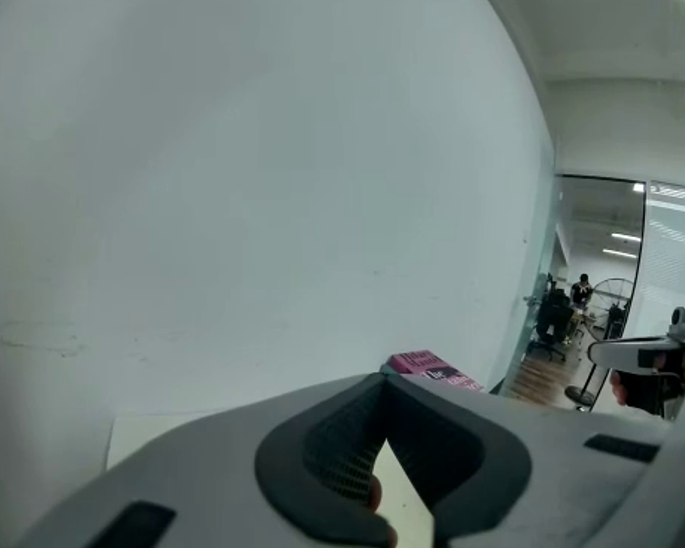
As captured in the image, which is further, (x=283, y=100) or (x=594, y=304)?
(x=594, y=304)

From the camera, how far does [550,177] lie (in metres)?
1.494

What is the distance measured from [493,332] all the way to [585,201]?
6.209 metres

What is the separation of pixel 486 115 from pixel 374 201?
71.4cm

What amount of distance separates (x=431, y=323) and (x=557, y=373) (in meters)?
3.399

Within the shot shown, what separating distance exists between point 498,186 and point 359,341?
92.9cm

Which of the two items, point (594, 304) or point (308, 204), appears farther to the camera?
point (594, 304)

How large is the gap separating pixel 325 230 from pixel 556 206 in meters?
2.540

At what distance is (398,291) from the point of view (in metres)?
0.619

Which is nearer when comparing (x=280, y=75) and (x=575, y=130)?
(x=280, y=75)

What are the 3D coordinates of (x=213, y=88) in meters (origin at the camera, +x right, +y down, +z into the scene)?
(-0.219, -0.287, 0.281)

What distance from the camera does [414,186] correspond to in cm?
55.9

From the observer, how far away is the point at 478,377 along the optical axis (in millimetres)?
1286

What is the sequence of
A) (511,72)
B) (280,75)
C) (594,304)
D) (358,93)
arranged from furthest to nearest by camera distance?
(594,304) > (511,72) > (358,93) > (280,75)

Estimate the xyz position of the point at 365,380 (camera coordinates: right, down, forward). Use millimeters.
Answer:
(10, 52, 104)

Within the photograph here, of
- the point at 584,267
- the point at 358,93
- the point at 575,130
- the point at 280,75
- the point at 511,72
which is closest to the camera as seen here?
the point at 280,75

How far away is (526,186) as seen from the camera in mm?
1096

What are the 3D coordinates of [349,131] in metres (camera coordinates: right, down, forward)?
(0.005, -0.296, 0.422)

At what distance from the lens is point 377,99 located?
16.90 inches

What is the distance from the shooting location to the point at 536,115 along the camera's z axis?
104.8cm

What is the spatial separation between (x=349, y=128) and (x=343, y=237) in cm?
23.2

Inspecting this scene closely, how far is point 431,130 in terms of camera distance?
53.9cm

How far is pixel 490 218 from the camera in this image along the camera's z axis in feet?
2.808
